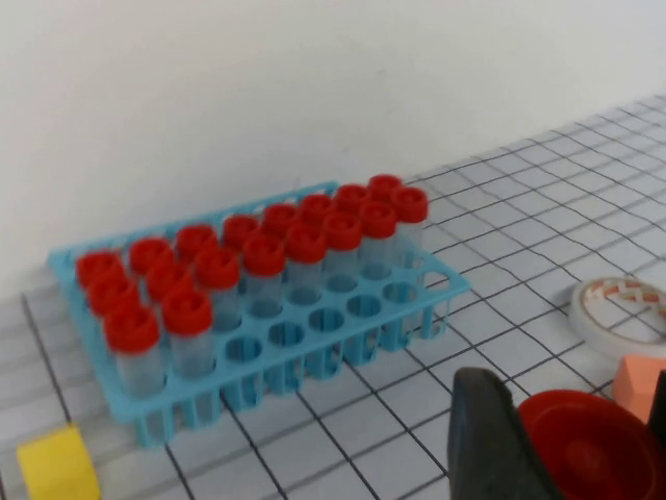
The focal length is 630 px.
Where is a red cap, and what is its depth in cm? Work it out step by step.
Position in the image: (185, 307)
Edges: (162, 312), (211, 312)
Span in pixels = 211 - 162 = 49 px
True span ≈ 2.8 cm
Depth = focal length * true span / span in pixels = 630 * 2.8 / 49 = 36.0 cm
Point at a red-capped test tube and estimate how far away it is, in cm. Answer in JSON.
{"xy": [215, 265], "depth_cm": 41.4}
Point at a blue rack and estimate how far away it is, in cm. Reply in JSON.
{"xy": [266, 354], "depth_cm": 42.9}
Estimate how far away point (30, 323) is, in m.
0.538
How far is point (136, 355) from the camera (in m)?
0.372
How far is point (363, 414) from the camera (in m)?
0.457
